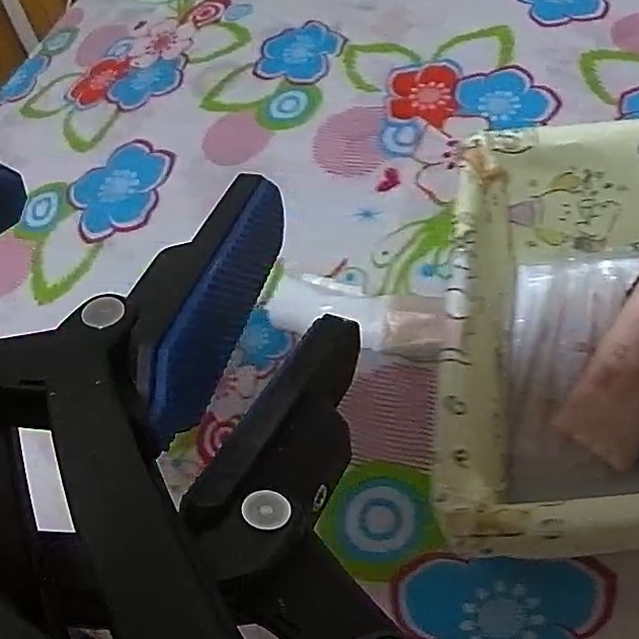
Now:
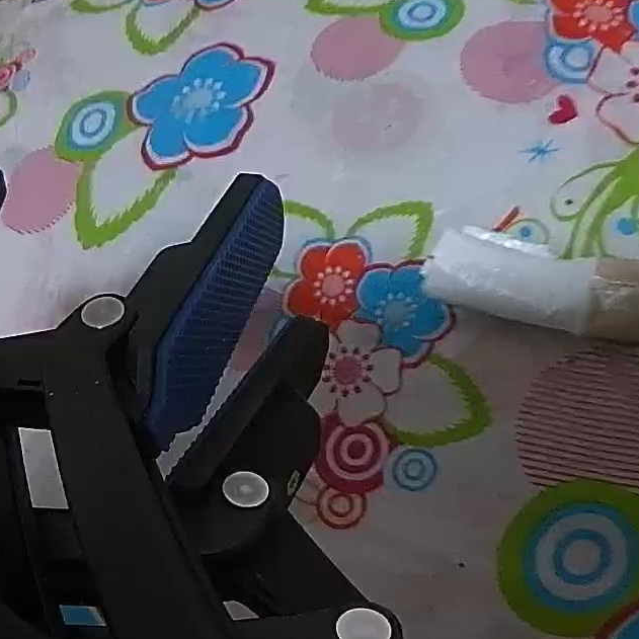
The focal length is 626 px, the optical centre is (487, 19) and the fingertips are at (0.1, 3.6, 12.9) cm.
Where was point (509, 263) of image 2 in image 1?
[331, 301]
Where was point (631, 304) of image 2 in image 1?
[414, 329]
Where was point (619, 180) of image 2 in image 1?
[426, 234]
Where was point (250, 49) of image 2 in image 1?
[158, 143]
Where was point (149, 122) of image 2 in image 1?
[83, 206]
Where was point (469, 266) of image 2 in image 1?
[301, 304]
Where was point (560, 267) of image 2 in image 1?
[367, 303]
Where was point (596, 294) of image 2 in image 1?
[387, 322]
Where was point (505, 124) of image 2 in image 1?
[342, 193]
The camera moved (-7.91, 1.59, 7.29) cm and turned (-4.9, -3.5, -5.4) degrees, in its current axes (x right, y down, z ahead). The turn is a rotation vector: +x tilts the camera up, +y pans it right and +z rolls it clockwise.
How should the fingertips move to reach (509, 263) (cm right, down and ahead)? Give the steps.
Match in image 1: (331, 301)
Lens distortion: too large to triangulate
Depth ≈ 21.1 cm
Right of the camera ≈ 0.8 cm
Down from the camera ≈ 8.7 cm
From the fingertips = (right, down, depth) - fingertips = (0.8, 8.7, 21.1) - (0.1, 3.6, 12.9) = (0.7, 5.1, 8.2) cm
Would closing now pinch that exact spot? no
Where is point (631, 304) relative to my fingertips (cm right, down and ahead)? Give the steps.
Match in image 1: (414, 329)
Lens distortion: too large to triangulate
Depth ≈ 19.8 cm
Right of the camera ≈ 5.0 cm
Down from the camera ≈ 9.9 cm
From the fingertips = (right, down, depth) - fingertips = (5.0, 9.9, 19.8) - (0.1, 3.6, 12.9) = (4.9, 6.3, 6.9) cm
Would closing now pinch that exact spot? no
